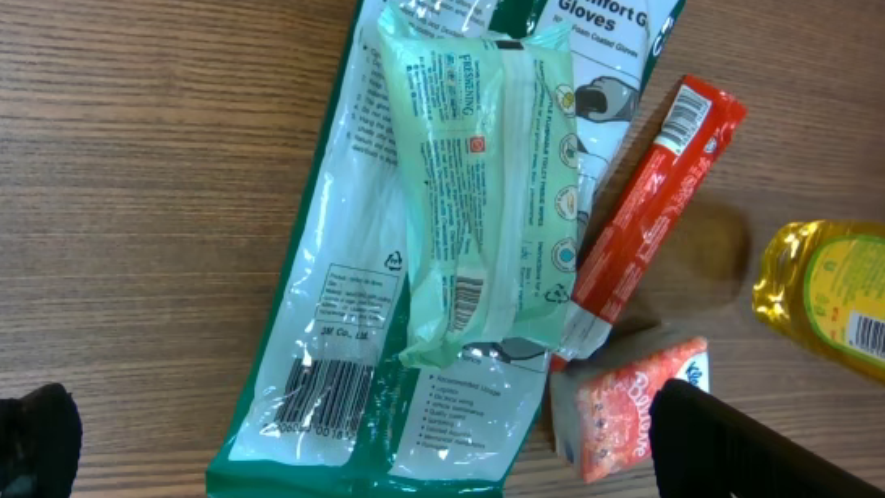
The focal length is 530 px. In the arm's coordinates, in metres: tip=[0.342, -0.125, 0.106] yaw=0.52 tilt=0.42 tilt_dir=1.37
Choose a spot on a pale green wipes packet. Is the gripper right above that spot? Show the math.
Pale green wipes packet: pixel (482, 93)
Spot straight below the gripper: (295, 277)
Gap right in the image ≈ 0.061 m
Gap up in the image ≈ 0.066 m
Image right, in the arm's axes = (cos(yaw), sin(yaw)) = (cos(0.52), sin(0.52)) = (0.868, 0.497)
Image up, in the arm's axes = (-sin(yaw), cos(yaw)) = (-0.497, 0.868)
Move = gap right × image right + gap up × image up = 0.061 × (0.868, 0.497) + 0.066 × (-0.497, 0.868) = (0.020, 0.088) m
Target = tip + move = (0.342, -0.125) + (0.020, 0.088) = (0.362, -0.037) m
Distance to move = √(0.020² + 0.088²) = 0.090 m
Lined up (within 0.02 m)? 0.090 ≥ 0.02, so no
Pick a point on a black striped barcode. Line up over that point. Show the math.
Black striped barcode: pixel (328, 385)
Spot straight below the gripper: (295, 277)
Gap right in the image ≈ 0.012 m
Gap up in the image ≈ -0.045 m
Image right, in the arm's axes = (cos(yaw), sin(yaw)) = (cos(0.52), sin(0.52)) = (0.868, 0.497)
Image up, in the arm's axes = (-sin(yaw), cos(yaw)) = (-0.497, 0.868)
Move = gap right × image right + gap up × image up = 0.012 × (0.868, 0.497) + (-0.045) × (-0.497, 0.868) = (0.033, -0.033) m
Target = tip + move = (0.342, -0.125) + (0.033, -0.033) = (0.375, -0.158) m
Distance to move = √(0.033² + (-0.033)²) = 0.047 m
Lined up to begin with (within 0.02 m)? 0.047 ≥ 0.02, so no
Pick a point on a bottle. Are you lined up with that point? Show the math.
Bottle: pixel (824, 289)
Spot straight below the gripper: (295, 277)
Gap right in the image ≈ 0.223 m
Gap up in the image ≈ -0.010 m
Image right, in the arm's axes = (cos(yaw), sin(yaw)) = (cos(0.52), sin(0.52)) = (0.868, 0.497)
Image up, in the arm's axes = (-sin(yaw), cos(yaw)) = (-0.497, 0.868)
Move = gap right × image right + gap up × image up = 0.223 × (0.868, 0.497) + (-0.010) × (-0.497, 0.868) = (0.199, 0.102) m
Target = tip + move = (0.342, -0.125) + (0.199, 0.102) = (0.541, -0.023) m
Distance to move = √(0.199² + 0.102²) = 0.224 m
Lined up (within 0.02 m)? 0.224 ≥ 0.02, so no
